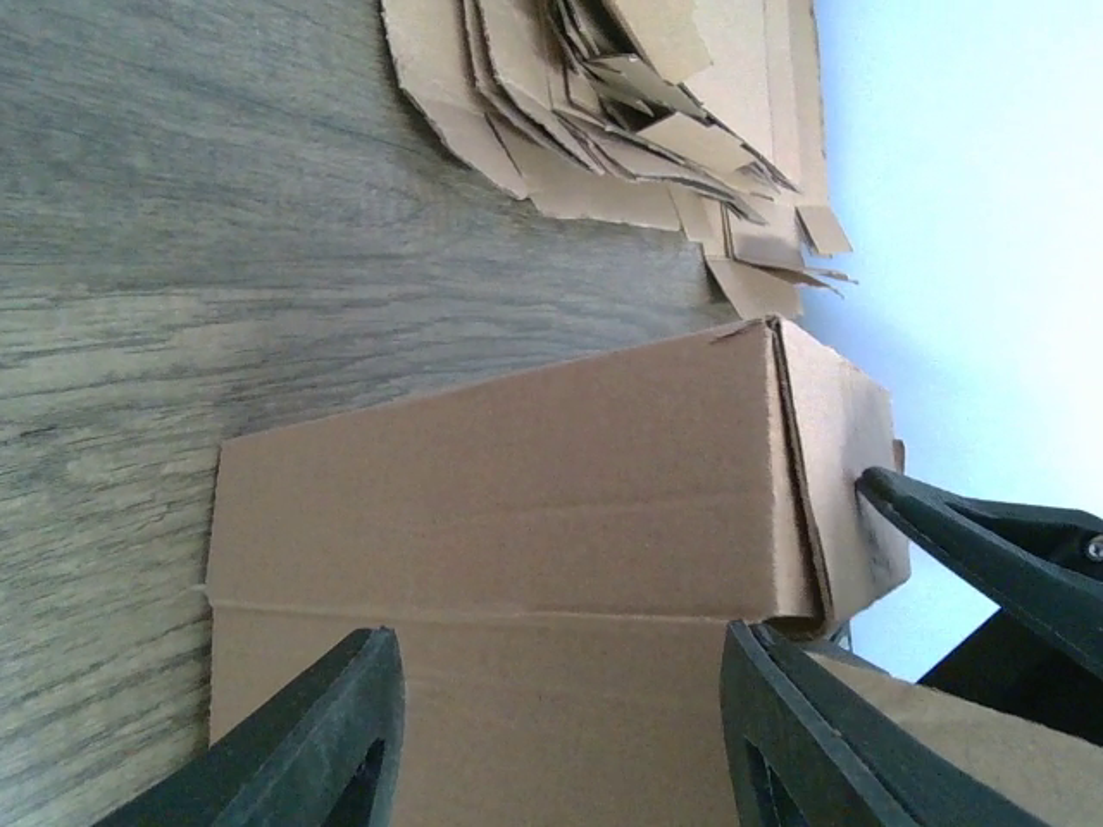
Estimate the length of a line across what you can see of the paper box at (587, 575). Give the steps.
True size ~ 19.5 cm
Opposite edges: (209, 584), (905, 568)
Size in the image = sqrt((905 - 209)**2 + (584 - 568)**2) = 696 px
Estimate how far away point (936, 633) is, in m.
0.76
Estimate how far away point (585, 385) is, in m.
0.13
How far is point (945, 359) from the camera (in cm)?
71.2
